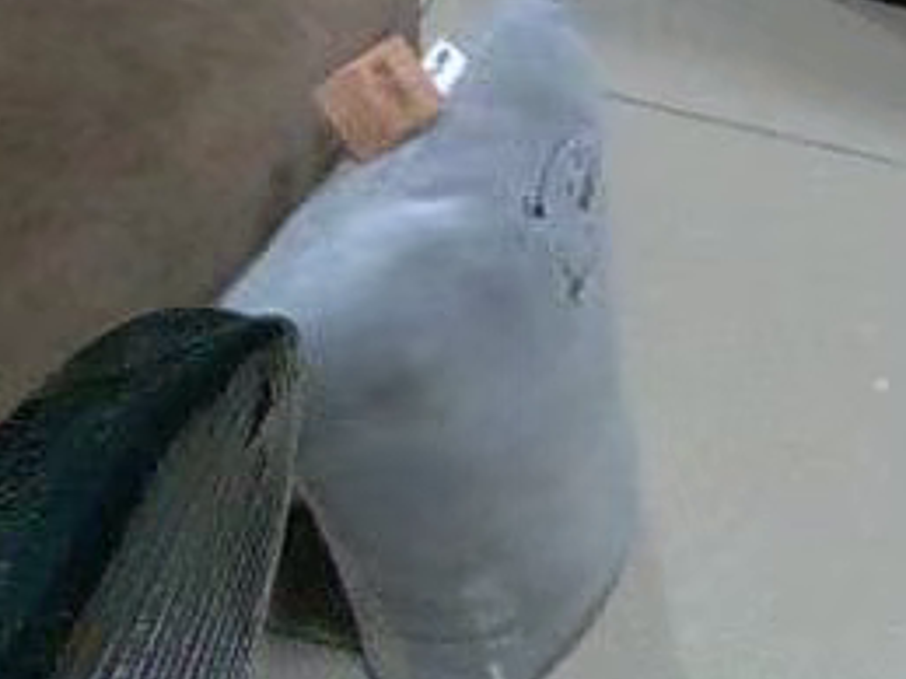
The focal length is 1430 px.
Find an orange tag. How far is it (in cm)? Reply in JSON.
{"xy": [376, 103], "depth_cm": 60.6}
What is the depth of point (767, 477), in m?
0.951
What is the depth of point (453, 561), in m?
0.687
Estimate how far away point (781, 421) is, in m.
0.982
